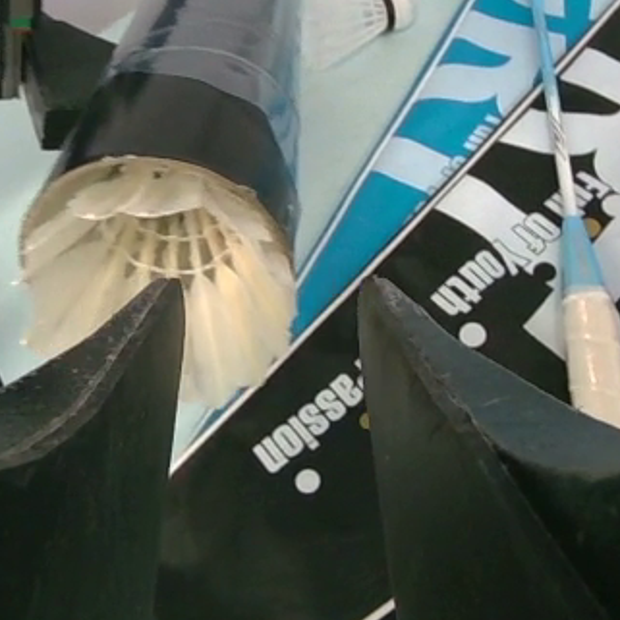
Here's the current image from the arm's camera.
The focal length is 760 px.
As seen in the picture, which way should the gripper move horizontally to close the gap between itself and the white feather shuttlecock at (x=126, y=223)?
Left.
If the black shuttlecock tube is your reference, is the white feather shuttlecock up or down in this image?
Down.
to avoid bumping into the black shuttlecock tube, should the gripper go left or right?
Right.
do the fingertips overshoot the black shuttlecock tube when the gripper goes 3.4 cm forward? True or false?
False.
